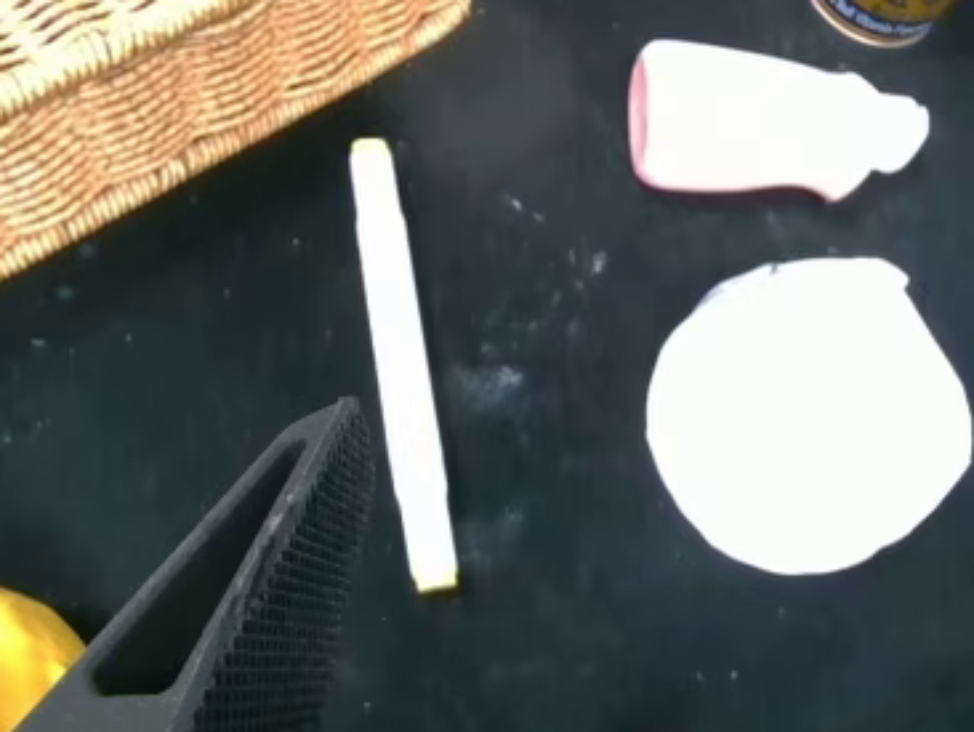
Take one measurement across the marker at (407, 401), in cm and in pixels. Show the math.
Physical size ~ 15.3 cm
Edges: (366, 138), (437, 593)
Size in the image = sqrt((437 - 366)**2 + (593 - 138)**2) = 461 px
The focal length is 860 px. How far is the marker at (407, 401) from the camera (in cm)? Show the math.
Distance = focal length * physical size / size in the image = 860 * 15.3 / 461 = 28.5 cm
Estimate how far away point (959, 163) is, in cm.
36.3
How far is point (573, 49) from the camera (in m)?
0.33
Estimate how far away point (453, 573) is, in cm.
25.9
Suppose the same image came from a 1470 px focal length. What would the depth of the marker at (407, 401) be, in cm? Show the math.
Distance = focal length * physical size / size in the image = 1470 * 15.3 / 461 = 48.8 cm
